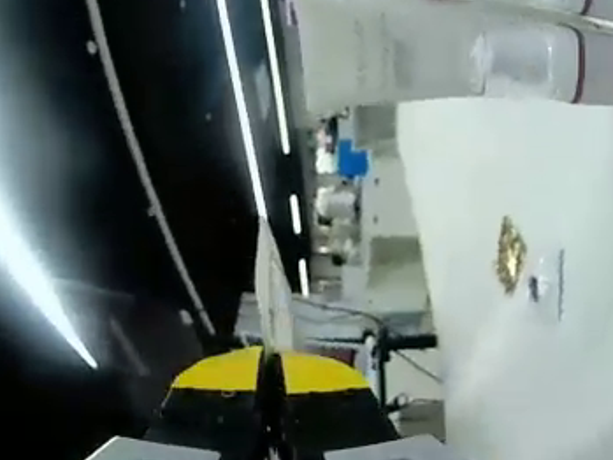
Would the spot at (x=310, y=81) be more than 0.09 metres from the camera in this shot? Write 1 for yes and 0 for no.
Answer: 1
Tell me how far into the scene the spot at (x=39, y=225) sits, measured from the camera.
Answer: 1.95 metres
What distance is the spot at (x=273, y=39) from the camera at?
Answer: 4.76 metres
Tell me the distance between the spot at (x=310, y=81) and the spot at (x=43, y=35).
Answer: 2.60 metres
Camera-wise, the spot at (x=459, y=13) or the spot at (x=130, y=136), which is closer?
Answer: the spot at (x=459, y=13)
